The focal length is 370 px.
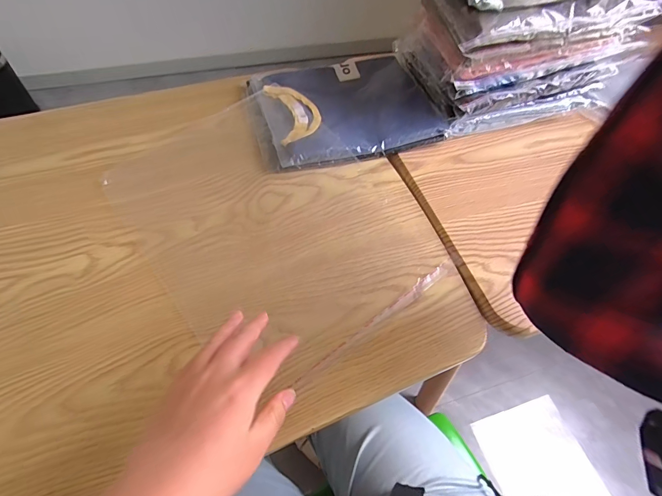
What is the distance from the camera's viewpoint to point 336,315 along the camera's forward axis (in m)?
0.412

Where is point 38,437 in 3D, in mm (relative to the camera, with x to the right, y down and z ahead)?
(-261, 169, 327)

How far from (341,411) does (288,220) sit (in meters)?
0.243

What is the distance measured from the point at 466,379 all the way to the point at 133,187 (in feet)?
3.447

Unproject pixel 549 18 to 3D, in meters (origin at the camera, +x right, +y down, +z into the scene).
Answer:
(0.275, -0.289, 0.462)

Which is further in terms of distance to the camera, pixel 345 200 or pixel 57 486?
pixel 345 200

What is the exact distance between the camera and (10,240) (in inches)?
17.53

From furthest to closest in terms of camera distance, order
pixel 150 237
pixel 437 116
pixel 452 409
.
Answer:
pixel 452 409 → pixel 437 116 → pixel 150 237

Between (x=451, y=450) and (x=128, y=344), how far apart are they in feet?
1.518

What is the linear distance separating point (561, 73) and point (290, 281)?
0.535 m

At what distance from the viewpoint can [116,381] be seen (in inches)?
14.05

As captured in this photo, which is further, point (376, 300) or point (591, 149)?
point (376, 300)

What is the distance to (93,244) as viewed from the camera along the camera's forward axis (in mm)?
447

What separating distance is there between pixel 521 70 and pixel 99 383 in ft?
2.193

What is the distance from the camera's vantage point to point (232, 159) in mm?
533

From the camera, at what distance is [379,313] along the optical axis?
0.418 metres

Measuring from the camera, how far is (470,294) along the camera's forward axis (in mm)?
443

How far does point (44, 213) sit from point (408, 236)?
1.539 ft

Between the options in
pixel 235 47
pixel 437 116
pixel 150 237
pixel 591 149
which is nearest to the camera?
pixel 591 149

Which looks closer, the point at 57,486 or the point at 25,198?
the point at 57,486

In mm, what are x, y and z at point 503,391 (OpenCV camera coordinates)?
(526, 438, 1122)

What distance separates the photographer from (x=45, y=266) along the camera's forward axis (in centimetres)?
42.9

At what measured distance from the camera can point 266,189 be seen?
0.507m
